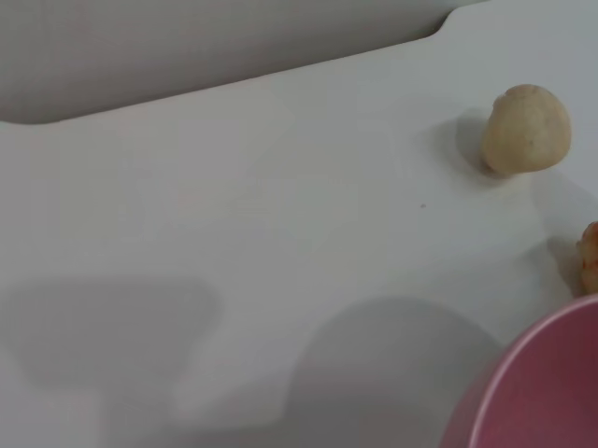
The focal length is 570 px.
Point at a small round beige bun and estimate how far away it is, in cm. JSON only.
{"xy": [526, 139], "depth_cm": 37.1}
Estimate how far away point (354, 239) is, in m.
0.352
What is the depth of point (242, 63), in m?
0.420
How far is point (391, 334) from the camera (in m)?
0.324
